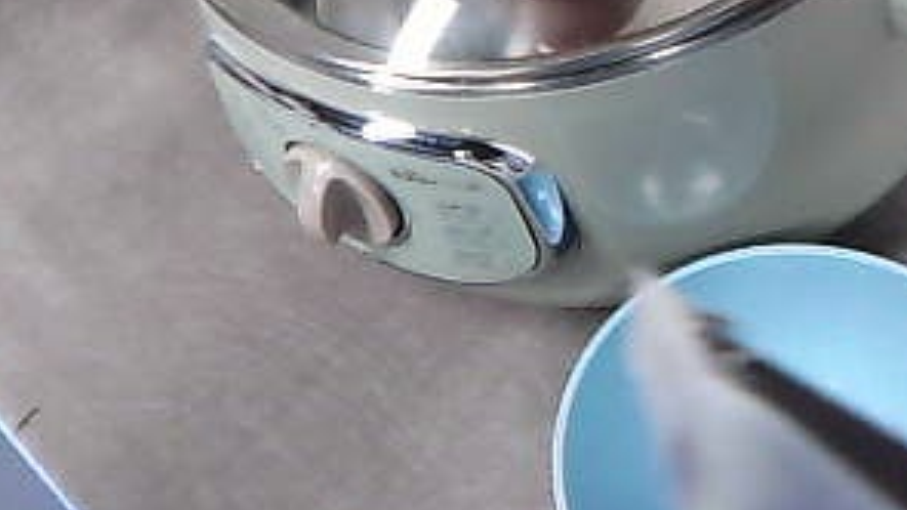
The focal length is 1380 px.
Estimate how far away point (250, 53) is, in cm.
38.0
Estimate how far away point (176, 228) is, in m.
0.514
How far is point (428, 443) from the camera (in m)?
0.434
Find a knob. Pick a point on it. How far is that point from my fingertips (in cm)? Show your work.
Where the fingertips would meet: at (287, 339), depth ≈ 13.4 cm
Knob: at (342, 201), depth ≈ 38.5 cm
Forward = object depth - fingertip depth = 38.5 - 13.4 = 25.1 cm
Right of the fingertips ≈ 1.5 cm
Down from the fingertips ≈ 1.0 cm
Total distance = √(forward² + right² + down²) = √(25.1² + 1.5² + 1.0²) = 25.2 cm
